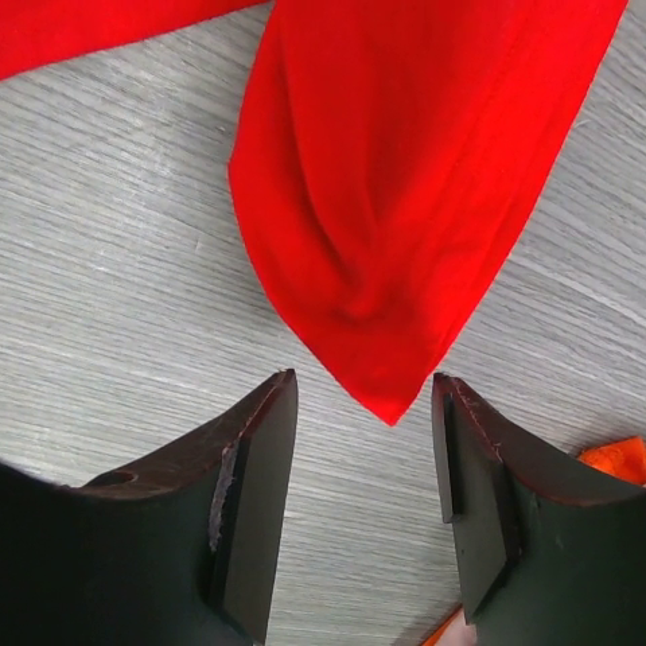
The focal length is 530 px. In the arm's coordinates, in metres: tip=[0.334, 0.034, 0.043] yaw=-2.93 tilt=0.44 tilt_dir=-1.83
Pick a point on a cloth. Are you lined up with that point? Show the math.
Cloth: at (405, 124)
Where the gripper would land: (355, 354)
Error right in the image ≈ 0.014 m
Error up in the image ≈ 0.067 m
Image right, in the arm's axes = (cos(yaw), sin(yaw)) = (cos(-2.93), sin(-2.93)) = (-0.978, -0.210)
Image up, in the arm's axes = (-sin(yaw), cos(yaw)) = (0.210, -0.978)
Move = error right × image right + error up × image up = 0.014 × (-0.978, -0.210) + 0.067 × (0.210, -0.978) = (0.000, -0.068) m
Goal = tip + move = (0.334, 0.034) + (0.000, -0.068) = (0.334, -0.034) m
Distance to move = √(0.000² + (-0.068)²) = 0.068 m
Lined up (within 0.02 m)? 0.068 ≥ 0.02, so no
